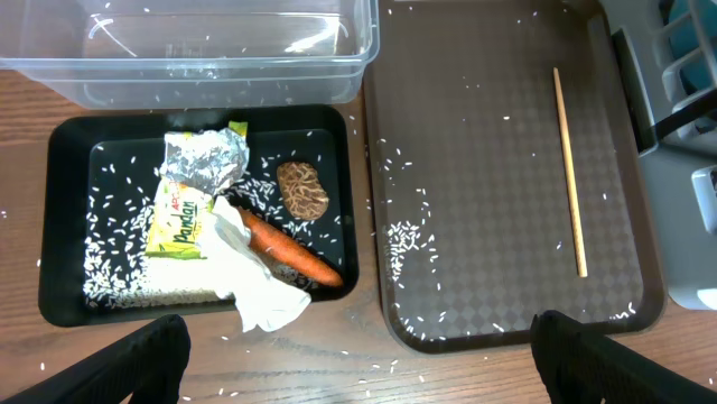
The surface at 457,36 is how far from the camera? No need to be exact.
The surface at 457,36 sits about 43 cm away.
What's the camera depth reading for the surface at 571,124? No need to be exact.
42 cm or so.
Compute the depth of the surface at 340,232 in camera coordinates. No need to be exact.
The surface at 340,232 sits about 37 cm away.
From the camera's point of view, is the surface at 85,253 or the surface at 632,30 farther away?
The farther one is the surface at 632,30.
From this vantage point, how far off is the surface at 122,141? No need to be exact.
37 cm or so.
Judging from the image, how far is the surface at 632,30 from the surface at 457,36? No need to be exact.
They're about 19 cm apart.
